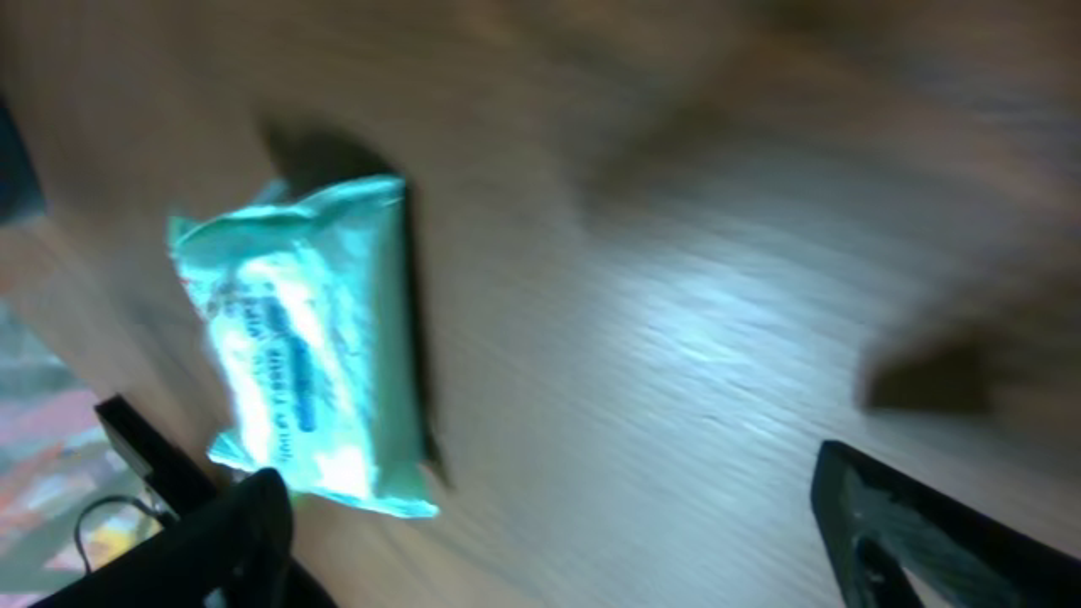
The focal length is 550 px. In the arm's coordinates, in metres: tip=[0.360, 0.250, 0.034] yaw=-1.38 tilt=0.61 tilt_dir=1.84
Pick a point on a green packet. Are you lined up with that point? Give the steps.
Green packet: at (291, 269)
Where the gripper would land if it went straight down: (647, 377)
Gap right in the picture ≈ -0.091 m
Gap up in the picture ≈ 0.015 m
Picture right, in the arm's axes = (cos(yaw), sin(yaw)) = (cos(-1.38), sin(-1.38)) = (0.190, -0.982)
Picture up, in the arm's axes = (-sin(yaw), cos(yaw)) = (0.982, 0.190)
Move = gap right × picture right + gap up × picture up = -0.091 × (0.190, -0.982) + 0.015 × (0.982, 0.190) = (-0.003, 0.092) m
New position = tip + move = (0.360, 0.250) + (-0.003, 0.092) = (0.357, 0.342) m
Length of the move = √((-0.003)² + 0.092²) = 0.092 m
Lined up (within 0.02 m)? 0.092 ≥ 0.02, so no
